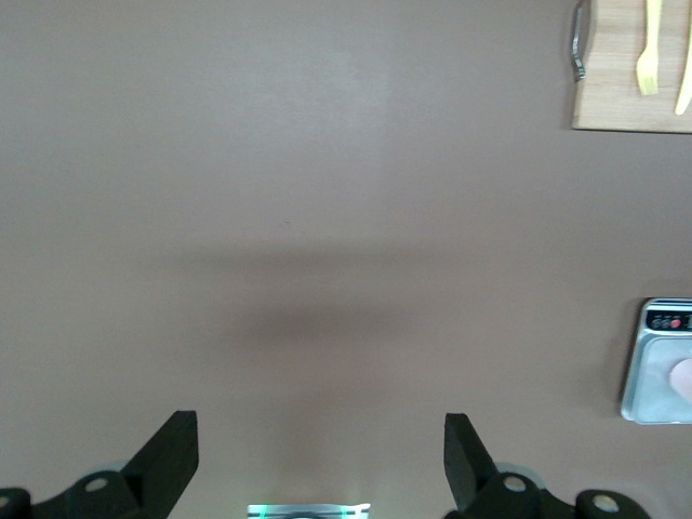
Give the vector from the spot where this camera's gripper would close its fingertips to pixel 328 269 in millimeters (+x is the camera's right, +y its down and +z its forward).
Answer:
(-19, -54, 416)

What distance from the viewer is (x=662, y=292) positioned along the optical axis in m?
0.622

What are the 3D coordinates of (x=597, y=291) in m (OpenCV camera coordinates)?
(0.366, 0.040, 0.615)

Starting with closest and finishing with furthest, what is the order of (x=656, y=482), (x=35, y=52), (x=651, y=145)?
1. (x=35, y=52)
2. (x=651, y=145)
3. (x=656, y=482)

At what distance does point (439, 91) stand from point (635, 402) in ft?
1.799

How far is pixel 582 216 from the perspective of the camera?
58.6cm

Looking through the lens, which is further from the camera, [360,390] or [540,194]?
[360,390]

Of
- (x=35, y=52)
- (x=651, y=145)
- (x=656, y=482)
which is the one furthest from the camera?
(x=656, y=482)

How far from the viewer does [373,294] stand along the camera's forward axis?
593 mm

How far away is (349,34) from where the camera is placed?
511mm

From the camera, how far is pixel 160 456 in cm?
12.1

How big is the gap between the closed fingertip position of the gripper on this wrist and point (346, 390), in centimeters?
47.8

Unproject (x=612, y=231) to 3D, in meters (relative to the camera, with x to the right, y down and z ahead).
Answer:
(0.376, -0.046, 0.595)

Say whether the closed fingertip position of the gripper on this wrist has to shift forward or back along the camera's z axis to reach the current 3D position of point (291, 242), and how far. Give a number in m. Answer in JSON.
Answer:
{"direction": "forward", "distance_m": 0.403}

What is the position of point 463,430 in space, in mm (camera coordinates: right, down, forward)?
(36, 53, 131)

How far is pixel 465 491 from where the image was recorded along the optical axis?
0.406 feet

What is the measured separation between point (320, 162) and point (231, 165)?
4.49 inches

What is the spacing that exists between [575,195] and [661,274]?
188 mm

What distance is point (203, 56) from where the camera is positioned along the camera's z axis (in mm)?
506

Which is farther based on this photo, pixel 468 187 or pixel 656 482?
pixel 656 482

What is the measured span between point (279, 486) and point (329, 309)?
0.305 m

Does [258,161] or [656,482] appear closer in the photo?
[258,161]

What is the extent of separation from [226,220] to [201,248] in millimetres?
52

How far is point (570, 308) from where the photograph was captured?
0.618 metres

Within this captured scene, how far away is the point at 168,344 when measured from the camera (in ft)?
1.937

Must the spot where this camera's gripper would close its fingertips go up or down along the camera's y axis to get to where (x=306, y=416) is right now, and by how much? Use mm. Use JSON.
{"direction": "down", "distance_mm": 168}

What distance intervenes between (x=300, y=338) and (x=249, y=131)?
0.952ft
